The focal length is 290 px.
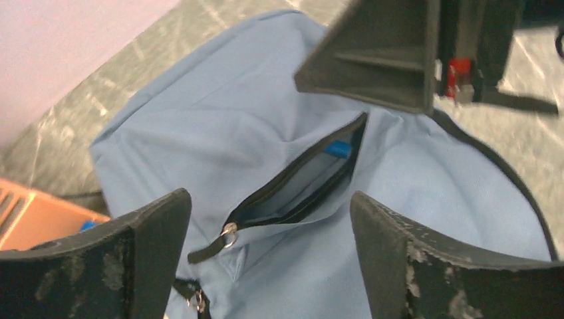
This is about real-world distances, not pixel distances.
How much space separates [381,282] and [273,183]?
122 mm

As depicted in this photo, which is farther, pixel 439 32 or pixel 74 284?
pixel 439 32

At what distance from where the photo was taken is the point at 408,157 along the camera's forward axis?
29.2 cm

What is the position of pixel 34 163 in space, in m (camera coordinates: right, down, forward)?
(-0.373, 0.004, 0.430)

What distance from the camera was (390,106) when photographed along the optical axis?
14.5cm

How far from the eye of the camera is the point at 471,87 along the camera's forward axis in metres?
0.118

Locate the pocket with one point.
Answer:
[299, 179]

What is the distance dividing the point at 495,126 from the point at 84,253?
0.422 metres

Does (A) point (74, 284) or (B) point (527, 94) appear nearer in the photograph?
(A) point (74, 284)

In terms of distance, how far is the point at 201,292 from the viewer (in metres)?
0.241

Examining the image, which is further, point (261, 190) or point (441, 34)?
point (261, 190)

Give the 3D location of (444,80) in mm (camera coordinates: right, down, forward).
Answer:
(72, -36, 125)

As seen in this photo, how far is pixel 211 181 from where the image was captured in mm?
243

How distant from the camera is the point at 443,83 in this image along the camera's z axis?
12.7 cm

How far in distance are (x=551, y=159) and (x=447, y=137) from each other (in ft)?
0.477

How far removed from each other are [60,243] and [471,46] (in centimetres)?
15.4

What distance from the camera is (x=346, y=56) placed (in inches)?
5.65

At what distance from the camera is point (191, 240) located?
251 millimetres
